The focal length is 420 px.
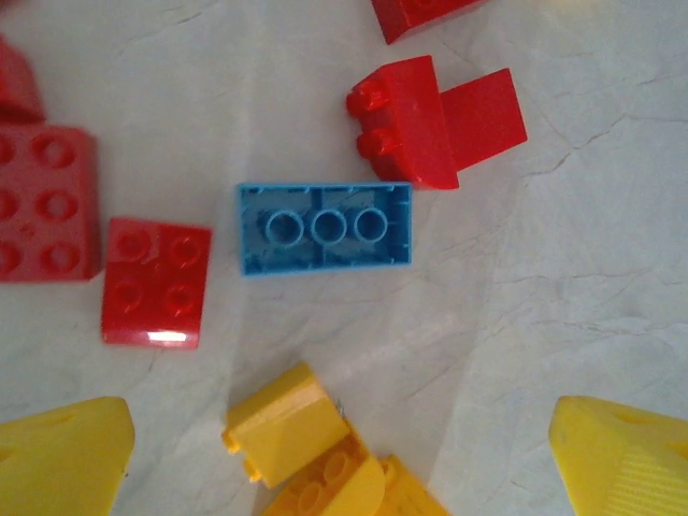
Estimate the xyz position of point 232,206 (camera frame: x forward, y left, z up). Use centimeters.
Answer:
(16.1, 4.0, 2.0)

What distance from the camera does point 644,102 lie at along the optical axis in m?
0.215

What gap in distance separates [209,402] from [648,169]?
0.248 metres

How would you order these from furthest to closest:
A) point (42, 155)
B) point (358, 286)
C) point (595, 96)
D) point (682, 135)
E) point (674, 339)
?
point (674, 339), point (682, 135), point (595, 96), point (358, 286), point (42, 155)

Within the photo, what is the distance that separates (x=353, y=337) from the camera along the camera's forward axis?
0.603 feet

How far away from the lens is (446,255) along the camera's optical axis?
19.2 centimetres

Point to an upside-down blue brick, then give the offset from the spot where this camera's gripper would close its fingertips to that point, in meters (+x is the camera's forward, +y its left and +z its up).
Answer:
(326,228), offset (0.062, 0.005, 0.046)

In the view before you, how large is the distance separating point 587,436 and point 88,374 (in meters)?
0.158

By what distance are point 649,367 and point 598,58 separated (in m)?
0.175

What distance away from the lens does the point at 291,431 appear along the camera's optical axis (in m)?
0.164

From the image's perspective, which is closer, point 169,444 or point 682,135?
point 169,444

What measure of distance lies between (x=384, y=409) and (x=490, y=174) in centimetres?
11.8

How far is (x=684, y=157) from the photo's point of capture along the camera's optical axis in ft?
0.752

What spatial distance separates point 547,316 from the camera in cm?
21.5

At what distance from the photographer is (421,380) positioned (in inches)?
7.77

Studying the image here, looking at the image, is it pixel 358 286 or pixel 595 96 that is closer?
pixel 358 286

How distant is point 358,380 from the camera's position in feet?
0.615

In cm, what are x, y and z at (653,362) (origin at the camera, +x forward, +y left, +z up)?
(24.4, -18.4, -6.0)
